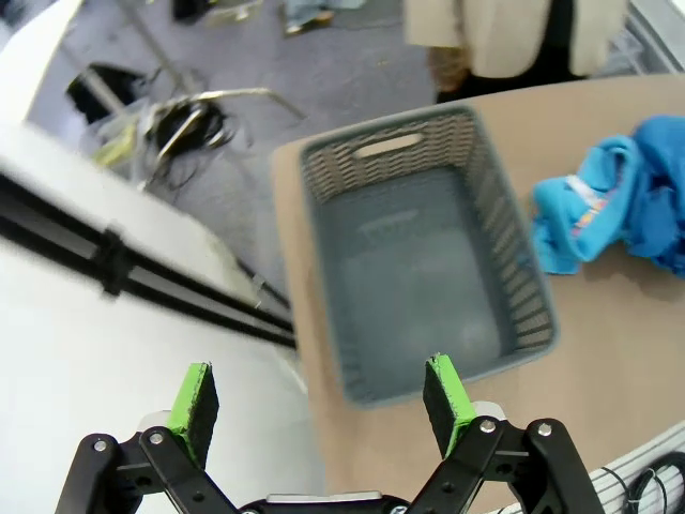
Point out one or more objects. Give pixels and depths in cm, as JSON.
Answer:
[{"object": "tops", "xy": [621, 205], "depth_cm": 38.9}]

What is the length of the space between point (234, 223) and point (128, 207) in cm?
52.8

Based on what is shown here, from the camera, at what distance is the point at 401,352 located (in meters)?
0.477

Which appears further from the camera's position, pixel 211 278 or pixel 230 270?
pixel 230 270

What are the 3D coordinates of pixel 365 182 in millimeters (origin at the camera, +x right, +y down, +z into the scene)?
(34, -108, 542)

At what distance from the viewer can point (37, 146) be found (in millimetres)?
812

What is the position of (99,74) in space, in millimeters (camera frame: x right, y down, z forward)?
(-1327, -1009, 1664)

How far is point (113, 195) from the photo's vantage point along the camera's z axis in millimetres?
1090

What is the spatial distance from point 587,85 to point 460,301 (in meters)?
0.472

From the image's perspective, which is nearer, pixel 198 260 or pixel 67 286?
pixel 67 286

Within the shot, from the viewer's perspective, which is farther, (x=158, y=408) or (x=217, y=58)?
(x=217, y=58)

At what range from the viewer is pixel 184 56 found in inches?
80.77

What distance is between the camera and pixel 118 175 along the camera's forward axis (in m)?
1.690

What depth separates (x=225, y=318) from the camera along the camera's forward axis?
526 millimetres

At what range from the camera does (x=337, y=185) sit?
53.1cm

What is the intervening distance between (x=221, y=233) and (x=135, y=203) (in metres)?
0.448

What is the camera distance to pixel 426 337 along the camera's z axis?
477mm

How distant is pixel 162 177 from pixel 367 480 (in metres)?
1.765
